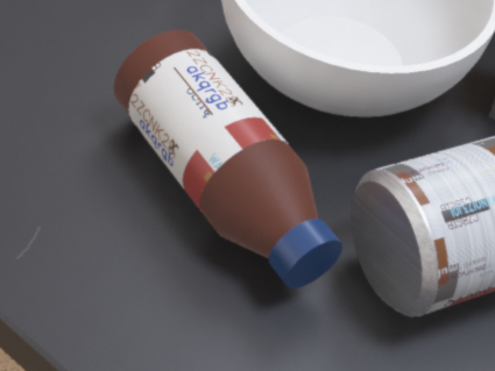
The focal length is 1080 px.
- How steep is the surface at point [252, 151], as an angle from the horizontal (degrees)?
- About 7°
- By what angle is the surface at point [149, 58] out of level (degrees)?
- About 29°
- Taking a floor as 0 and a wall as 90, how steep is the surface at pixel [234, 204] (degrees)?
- About 61°
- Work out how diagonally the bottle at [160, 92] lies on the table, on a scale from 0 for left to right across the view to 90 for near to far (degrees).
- About 56°
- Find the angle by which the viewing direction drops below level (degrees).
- About 50°
